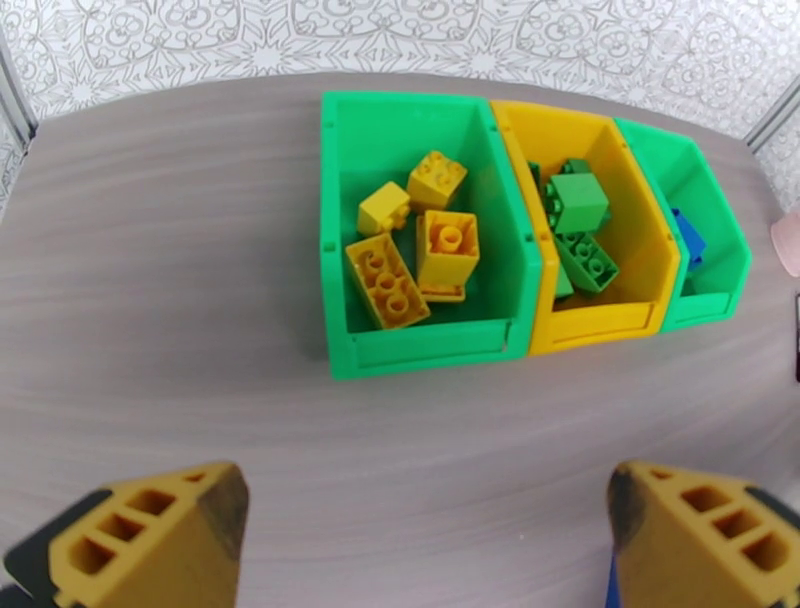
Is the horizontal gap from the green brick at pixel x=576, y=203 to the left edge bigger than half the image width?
Yes.
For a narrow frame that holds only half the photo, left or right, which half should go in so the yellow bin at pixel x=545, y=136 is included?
Right.
